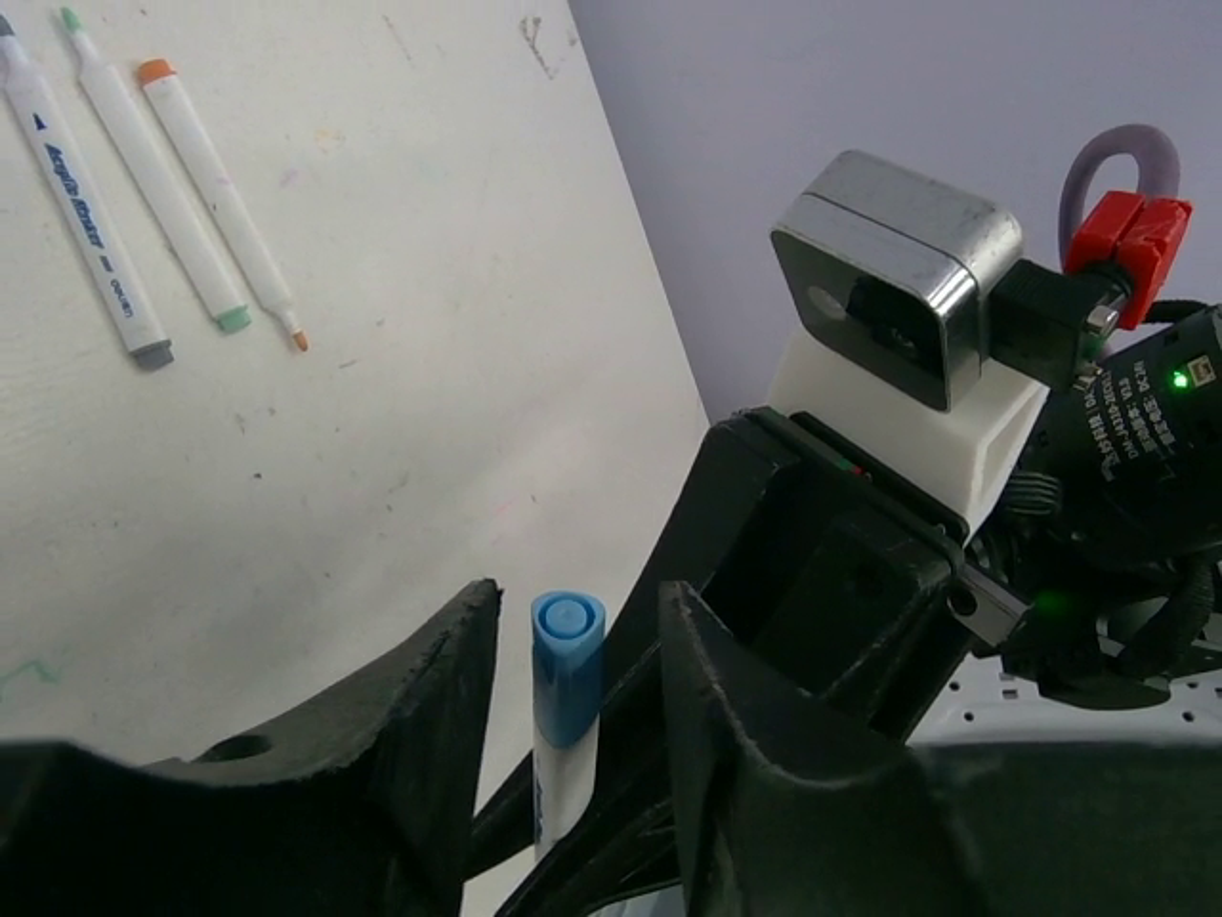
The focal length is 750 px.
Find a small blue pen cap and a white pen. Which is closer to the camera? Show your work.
Small blue pen cap: at (566, 619), depth ≈ 13.1 cm
White pen: at (44, 125), depth ≈ 23.0 cm
Depths: 13.1 < 23.0
Closer to the camera: small blue pen cap
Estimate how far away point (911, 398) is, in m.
0.159
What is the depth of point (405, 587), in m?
0.334
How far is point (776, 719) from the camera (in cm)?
8.0
